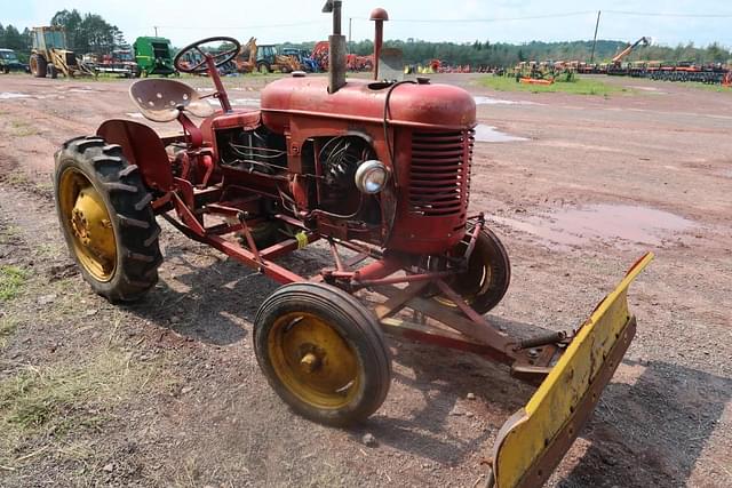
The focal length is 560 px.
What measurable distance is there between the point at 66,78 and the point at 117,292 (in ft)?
91.4

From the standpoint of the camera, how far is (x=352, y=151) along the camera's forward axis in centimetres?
314

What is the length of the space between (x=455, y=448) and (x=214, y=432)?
47.9 inches

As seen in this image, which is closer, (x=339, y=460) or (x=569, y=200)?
(x=339, y=460)

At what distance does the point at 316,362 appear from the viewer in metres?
2.85

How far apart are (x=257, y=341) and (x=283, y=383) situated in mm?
266

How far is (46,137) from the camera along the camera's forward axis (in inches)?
402

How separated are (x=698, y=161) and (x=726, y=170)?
0.65 m

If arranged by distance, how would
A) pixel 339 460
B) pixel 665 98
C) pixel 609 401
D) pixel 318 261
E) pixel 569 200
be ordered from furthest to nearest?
pixel 665 98
pixel 569 200
pixel 318 261
pixel 609 401
pixel 339 460

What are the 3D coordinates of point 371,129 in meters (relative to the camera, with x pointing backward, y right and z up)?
(-2.98, 0.03, 0.61)

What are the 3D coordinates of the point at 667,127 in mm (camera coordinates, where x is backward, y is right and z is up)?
(-13750, 7449, 2883)

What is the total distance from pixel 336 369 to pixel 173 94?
3236 mm

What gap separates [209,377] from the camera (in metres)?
3.27

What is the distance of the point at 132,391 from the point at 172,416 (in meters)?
0.34

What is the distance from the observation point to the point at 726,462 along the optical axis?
273 cm

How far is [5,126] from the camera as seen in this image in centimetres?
1137

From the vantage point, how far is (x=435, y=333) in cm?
303

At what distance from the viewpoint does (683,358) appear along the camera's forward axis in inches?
142

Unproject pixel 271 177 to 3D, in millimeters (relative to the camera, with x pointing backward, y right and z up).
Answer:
(-3789, -643, 452)

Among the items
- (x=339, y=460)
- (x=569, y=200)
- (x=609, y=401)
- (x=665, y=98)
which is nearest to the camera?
(x=339, y=460)

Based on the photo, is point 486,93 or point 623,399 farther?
point 486,93

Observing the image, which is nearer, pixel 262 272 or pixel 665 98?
pixel 262 272

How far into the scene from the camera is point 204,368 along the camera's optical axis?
3359mm
